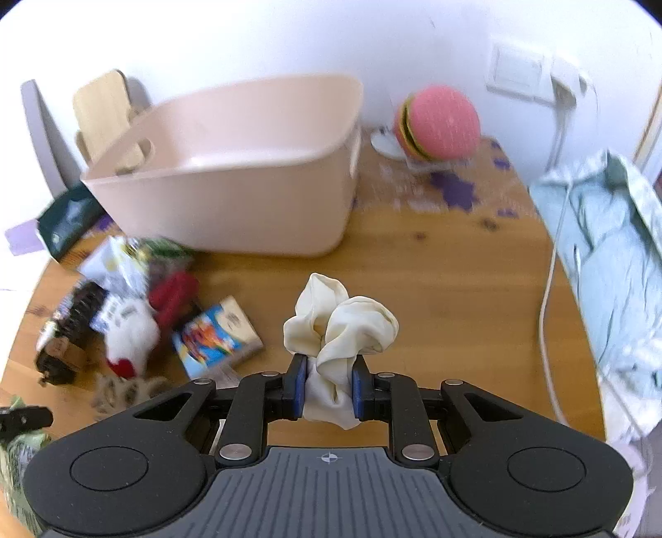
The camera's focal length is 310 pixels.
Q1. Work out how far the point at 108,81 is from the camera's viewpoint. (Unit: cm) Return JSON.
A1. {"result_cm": 29.8}

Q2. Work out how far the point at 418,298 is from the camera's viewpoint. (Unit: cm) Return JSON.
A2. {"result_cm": 25.2}

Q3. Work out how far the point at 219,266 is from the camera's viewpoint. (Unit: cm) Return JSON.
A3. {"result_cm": 29.5}

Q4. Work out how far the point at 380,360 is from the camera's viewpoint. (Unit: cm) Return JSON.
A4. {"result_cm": 22.6}

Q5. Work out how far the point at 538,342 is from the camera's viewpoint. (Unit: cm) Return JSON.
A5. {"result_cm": 21.6}

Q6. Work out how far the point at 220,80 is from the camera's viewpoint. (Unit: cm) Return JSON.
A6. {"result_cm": 35.8}

